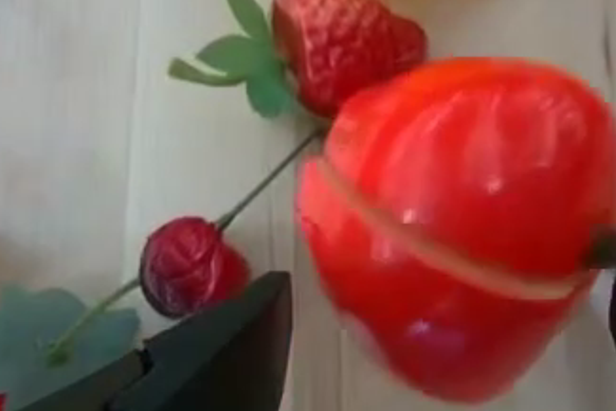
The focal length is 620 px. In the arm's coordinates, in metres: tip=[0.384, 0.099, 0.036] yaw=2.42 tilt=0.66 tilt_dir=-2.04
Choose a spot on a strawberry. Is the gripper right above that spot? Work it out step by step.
Strawberry: pixel (336, 40)
Where the gripper would land: (454, 298)
Error right in the image ≈ -0.023 m
Error up in the image ≈ 0.054 m
Image right, in the arm's axes = (cos(yaw), sin(yaw)) = (cos(2.42), sin(2.42)) = (-0.751, 0.661)
Image up, in the arm's axes = (-sin(yaw), cos(yaw)) = (-0.661, -0.751)
Move = error right · image right + error up · image up = -0.023 · (-0.751, 0.661) + 0.054 · (-0.661, -0.751) = (-0.018, -0.056) m
Target = tip + move = (0.384, 0.099) + (-0.018, -0.056) = (0.366, 0.043) m
Distance to move = √((-0.018)² + (-0.056)²) = 0.059 m
Lined up (within 0.02 m)? 0.059 ≥ 0.02, so no
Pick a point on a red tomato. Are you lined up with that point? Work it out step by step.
Red tomato: pixel (474, 150)
Where the gripper would land: (454, 298)
Error right in the image ≈ 0.005 m
Error up in the image ≈ 0.018 m
Image right, in the arm's axes = (cos(yaw), sin(yaw)) = (cos(2.42), sin(2.42)) = (-0.751, 0.661)
Image up, in the arm's axes = (-sin(yaw), cos(yaw)) = (-0.661, -0.751)
Move = error right · image right + error up · image up = 0.005 · (-0.751, 0.661) + 0.018 · (-0.661, -0.751) = (-0.016, -0.010) m
Target = tip + move = (0.384, 0.099) + (-0.016, -0.010) = (0.368, 0.089) m
Distance to move = √((-0.016)² + (-0.010)²) = 0.019 m
Lined up (within 0.02 m)? 0.019 < 0.02, so yes
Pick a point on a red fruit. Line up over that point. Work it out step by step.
Red fruit: pixel (192, 269)
Where the gripper would land: (454, 298)
Error right in the image ≈ -0.057 m
Error up in the image ≈ 0.009 m
Image right, in the arm's axes = (cos(yaw), sin(yaw)) = (cos(2.42), sin(2.42)) = (-0.751, 0.661)
Image up, in the arm's axes = (-sin(yaw), cos(yaw)) = (-0.661, -0.751)
Move = error right · image right + error up · image up = -0.057 · (-0.751, 0.661) + 0.009 · (-0.661, -0.751) = (0.037, -0.044) m
Target = tip + move = (0.384, 0.099) + (0.037, -0.044) = (0.421, 0.055) m
Distance to move = √(0.037² + (-0.044)²) = 0.057 m
Lined up before moving (within 0.02 m)? 0.057 ≥ 0.02, so no
